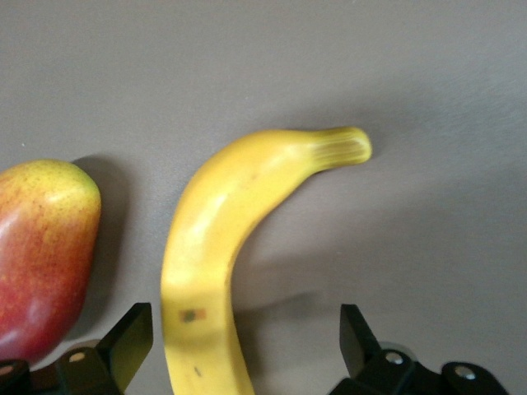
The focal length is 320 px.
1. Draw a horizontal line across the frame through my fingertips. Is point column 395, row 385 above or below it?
In the frame, point column 395, row 385 is below the fingertips.
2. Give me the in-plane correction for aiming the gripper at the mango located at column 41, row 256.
3.6in left and 1.5in up, roughly.
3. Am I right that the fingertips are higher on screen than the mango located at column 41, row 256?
No.
